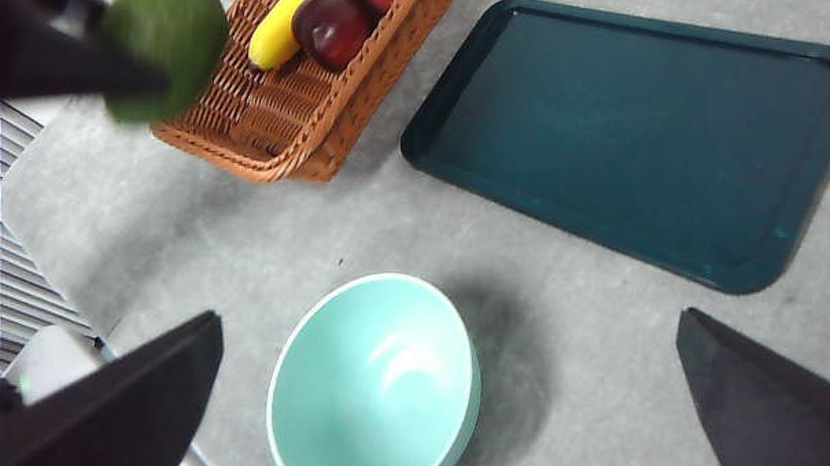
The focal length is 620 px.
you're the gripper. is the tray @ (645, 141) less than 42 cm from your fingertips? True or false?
true
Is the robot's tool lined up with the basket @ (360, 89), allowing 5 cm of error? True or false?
false
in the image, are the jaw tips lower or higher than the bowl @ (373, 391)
higher
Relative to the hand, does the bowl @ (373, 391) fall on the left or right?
left
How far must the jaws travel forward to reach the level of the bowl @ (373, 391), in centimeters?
19.8 cm
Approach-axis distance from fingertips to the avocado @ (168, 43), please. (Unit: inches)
7.1 in
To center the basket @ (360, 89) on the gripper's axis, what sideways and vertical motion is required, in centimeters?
left: 6.7 cm and down: 3.1 cm
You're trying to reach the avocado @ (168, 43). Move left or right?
left
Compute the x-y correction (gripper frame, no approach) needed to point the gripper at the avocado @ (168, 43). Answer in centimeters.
left: 12.8 cm and up: 2.9 cm
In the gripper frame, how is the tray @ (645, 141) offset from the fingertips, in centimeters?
right: 12.1 cm, down: 4.4 cm and forward: 26.2 cm
